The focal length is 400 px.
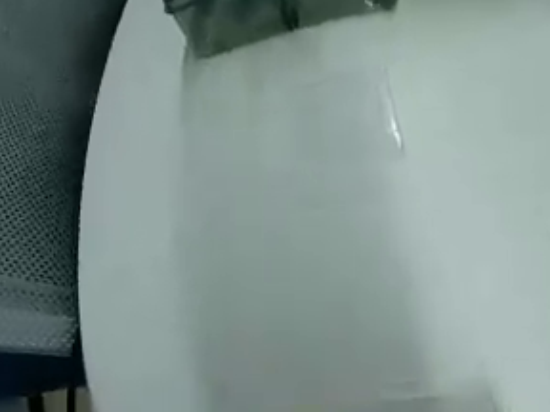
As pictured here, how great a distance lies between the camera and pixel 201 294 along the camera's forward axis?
0.164 metres

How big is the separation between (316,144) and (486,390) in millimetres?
119

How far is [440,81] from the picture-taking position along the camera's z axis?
16.5cm

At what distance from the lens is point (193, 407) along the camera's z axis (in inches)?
5.81

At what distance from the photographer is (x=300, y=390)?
136 millimetres

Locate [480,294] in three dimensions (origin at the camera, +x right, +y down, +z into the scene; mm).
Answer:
(71, 31, 126)

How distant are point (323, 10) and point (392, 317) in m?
0.154

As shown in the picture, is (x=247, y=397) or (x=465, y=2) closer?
(x=247, y=397)

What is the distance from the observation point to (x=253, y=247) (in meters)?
0.163

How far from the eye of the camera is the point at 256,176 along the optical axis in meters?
0.175

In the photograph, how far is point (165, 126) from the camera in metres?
0.208

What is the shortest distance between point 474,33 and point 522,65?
30 millimetres

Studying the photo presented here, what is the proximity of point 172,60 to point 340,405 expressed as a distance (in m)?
0.206

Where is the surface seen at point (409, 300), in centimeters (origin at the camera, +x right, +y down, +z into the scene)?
(4.7, 3.4, 13.4)

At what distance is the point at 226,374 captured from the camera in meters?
0.148

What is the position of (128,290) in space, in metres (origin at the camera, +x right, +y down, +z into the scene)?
(-0.071, 0.036, 0.178)

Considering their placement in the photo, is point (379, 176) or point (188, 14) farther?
point (188, 14)

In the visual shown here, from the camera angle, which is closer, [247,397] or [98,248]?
[247,397]

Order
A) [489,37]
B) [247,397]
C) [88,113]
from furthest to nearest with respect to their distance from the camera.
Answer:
[88,113] > [489,37] > [247,397]

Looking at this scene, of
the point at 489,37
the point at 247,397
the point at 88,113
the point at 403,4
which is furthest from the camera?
the point at 88,113

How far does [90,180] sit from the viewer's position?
0.215 m

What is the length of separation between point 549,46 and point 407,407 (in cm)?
18.0

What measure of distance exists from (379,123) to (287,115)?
0.043 m
